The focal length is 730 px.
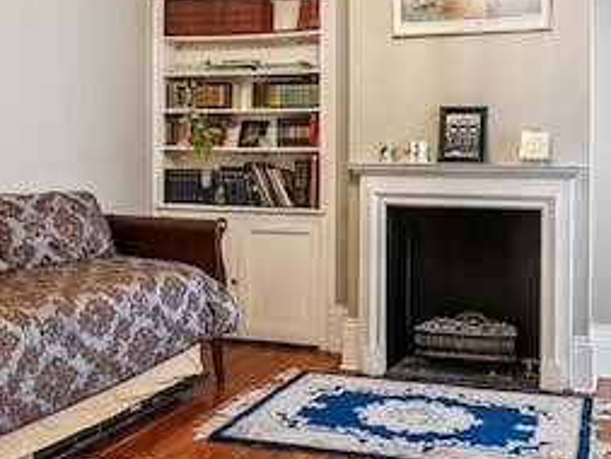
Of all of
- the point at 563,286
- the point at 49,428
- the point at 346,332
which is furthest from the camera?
the point at 346,332

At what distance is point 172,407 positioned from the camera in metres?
3.66

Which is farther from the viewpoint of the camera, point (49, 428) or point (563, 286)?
point (563, 286)

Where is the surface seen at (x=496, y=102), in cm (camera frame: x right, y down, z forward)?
(103, -68, 376)

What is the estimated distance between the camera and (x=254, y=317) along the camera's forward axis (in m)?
4.77

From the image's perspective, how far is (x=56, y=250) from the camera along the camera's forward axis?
3.77m

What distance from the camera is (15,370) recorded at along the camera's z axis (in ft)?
8.93

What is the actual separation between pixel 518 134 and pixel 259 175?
169cm

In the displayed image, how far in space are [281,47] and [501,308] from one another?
7.08 feet

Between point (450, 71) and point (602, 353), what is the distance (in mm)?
1758

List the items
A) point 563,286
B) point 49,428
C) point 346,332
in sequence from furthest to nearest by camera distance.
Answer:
1. point 346,332
2. point 563,286
3. point 49,428

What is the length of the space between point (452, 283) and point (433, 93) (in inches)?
43.0

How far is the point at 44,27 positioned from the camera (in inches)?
163

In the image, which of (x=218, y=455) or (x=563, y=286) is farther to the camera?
(x=563, y=286)

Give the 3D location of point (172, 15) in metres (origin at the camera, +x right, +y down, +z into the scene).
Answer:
(-0.85, -1.43, 4.89)

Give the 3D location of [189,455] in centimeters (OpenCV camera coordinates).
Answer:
(-42, 86, 305)

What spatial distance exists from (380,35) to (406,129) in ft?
1.84

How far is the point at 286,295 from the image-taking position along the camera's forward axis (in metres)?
4.66

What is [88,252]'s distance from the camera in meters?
3.91

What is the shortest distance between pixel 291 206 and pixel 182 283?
1177 mm

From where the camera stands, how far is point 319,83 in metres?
4.47

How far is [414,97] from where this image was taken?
3.96 meters
